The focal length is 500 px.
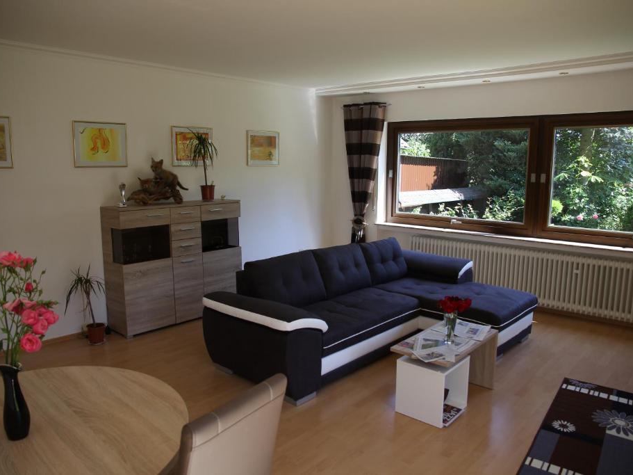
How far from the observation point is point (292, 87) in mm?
6275

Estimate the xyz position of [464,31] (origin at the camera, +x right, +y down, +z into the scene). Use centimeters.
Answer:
(105, -146, 358)

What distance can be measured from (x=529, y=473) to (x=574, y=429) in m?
0.64

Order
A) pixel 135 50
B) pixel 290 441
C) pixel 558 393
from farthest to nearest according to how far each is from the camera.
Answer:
pixel 135 50 → pixel 558 393 → pixel 290 441

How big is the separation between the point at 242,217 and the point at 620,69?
409 cm

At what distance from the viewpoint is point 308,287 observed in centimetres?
414

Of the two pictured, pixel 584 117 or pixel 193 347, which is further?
pixel 584 117

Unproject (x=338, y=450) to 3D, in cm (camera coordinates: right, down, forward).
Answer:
(12, 121, 285)

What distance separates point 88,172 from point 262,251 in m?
2.33

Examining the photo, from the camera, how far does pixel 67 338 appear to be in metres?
4.48

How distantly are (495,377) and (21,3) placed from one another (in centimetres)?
406

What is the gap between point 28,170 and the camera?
412cm

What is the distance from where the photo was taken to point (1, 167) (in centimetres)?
397

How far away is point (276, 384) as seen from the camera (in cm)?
145

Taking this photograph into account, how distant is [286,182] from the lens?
6.41 meters

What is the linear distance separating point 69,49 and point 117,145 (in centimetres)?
90

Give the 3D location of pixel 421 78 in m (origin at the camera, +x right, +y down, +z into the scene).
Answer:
(1.15, -1.75, 5.51)

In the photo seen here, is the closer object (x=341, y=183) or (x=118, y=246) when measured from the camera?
(x=118, y=246)

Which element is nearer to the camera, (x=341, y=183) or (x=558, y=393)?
(x=558, y=393)

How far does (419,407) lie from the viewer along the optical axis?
3.18m

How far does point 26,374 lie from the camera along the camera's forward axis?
2.03 m

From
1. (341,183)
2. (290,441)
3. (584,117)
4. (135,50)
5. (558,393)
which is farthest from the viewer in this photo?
(341,183)

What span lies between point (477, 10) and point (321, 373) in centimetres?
254
